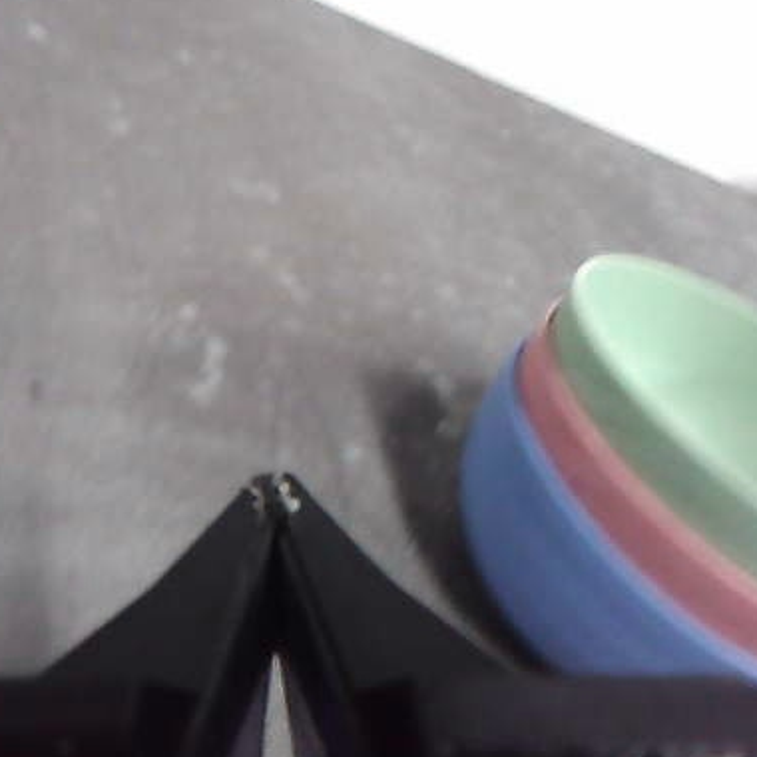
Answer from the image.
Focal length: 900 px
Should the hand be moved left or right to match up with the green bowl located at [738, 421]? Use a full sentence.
Compared with the jaws, the green bowl located at [738, 421] is off to the right.
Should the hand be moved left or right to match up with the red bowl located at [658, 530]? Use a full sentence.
Compared with the jaws, the red bowl located at [658, 530] is off to the right.
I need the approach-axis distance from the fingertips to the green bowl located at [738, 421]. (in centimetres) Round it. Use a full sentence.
The approach-axis offset between the TCP and the green bowl located at [738, 421] is 22 cm.
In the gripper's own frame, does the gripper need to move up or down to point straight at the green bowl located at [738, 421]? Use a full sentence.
In the end effector's frame, the vertical direction toward the green bowl located at [738, 421] is down.
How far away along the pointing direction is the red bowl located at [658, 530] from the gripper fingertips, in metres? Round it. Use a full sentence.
Looking down the gripper's axis, the fingertips are behind the red bowl located at [658, 530] by 0.10 m.
